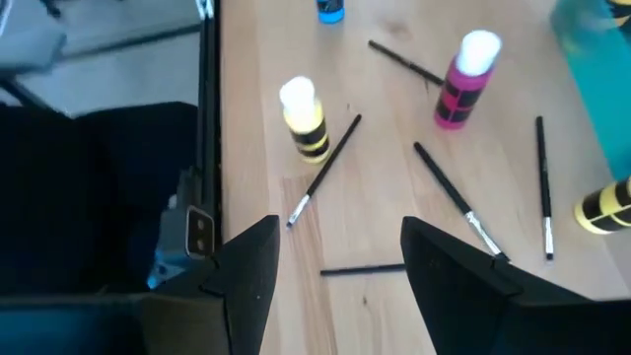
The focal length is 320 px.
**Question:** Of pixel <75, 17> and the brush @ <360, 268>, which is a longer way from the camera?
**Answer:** Pixel <75, 17>

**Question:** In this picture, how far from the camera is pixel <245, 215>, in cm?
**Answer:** 32.2 centimeters

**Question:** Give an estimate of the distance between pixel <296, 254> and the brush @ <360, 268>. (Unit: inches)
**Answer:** 2.4 inches

